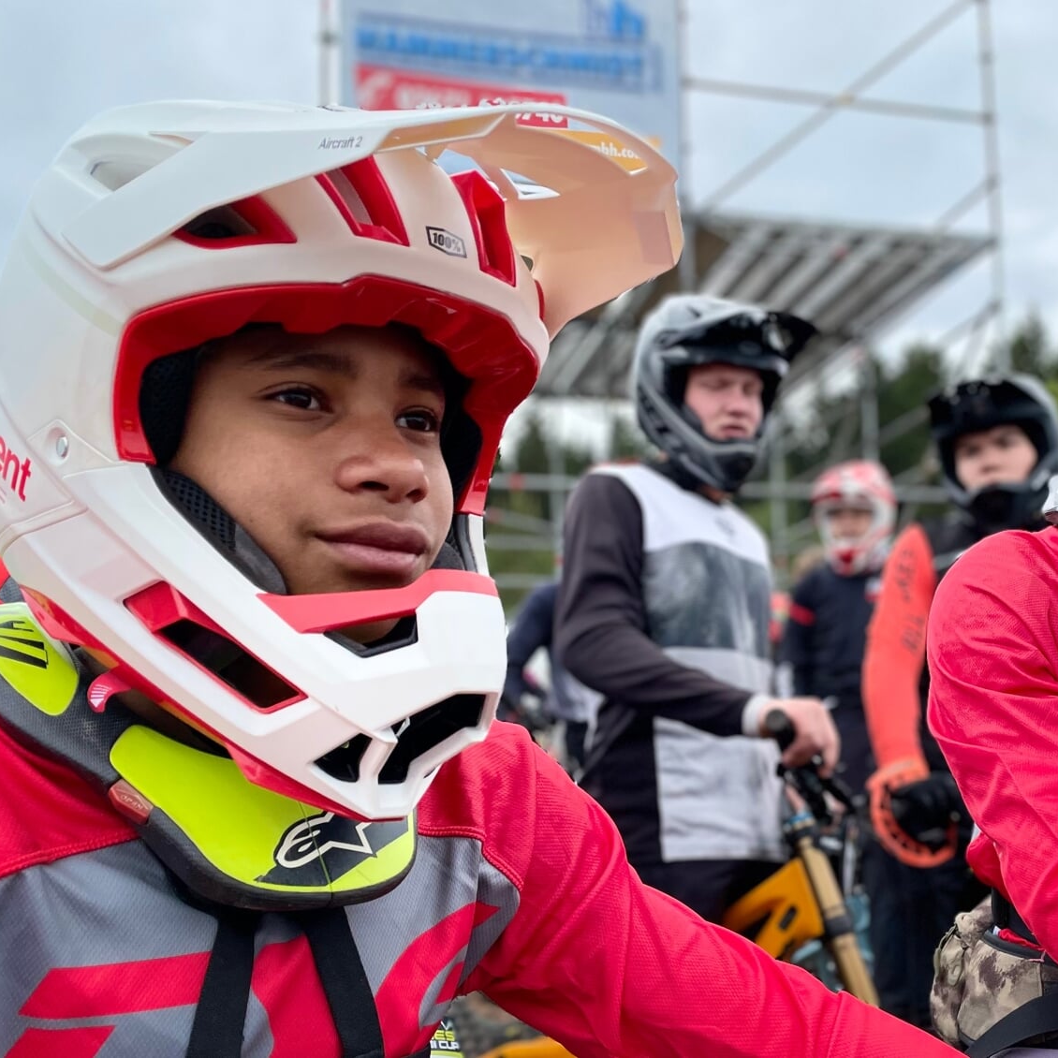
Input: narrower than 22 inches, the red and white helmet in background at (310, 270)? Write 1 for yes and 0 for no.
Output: 1
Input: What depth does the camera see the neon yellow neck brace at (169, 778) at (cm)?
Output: about 75.1 centimetres
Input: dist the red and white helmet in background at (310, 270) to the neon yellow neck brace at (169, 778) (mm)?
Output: about 236 millimetres
